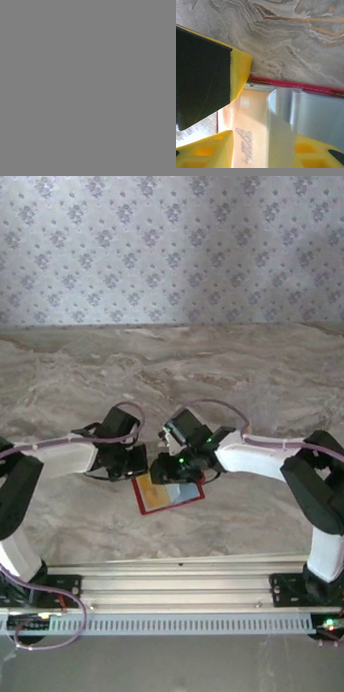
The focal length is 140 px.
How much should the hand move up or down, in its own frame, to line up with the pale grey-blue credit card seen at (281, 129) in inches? up 0.3 in
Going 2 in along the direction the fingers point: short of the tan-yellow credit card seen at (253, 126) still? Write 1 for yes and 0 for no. 0
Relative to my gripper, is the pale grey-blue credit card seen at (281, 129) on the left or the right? right
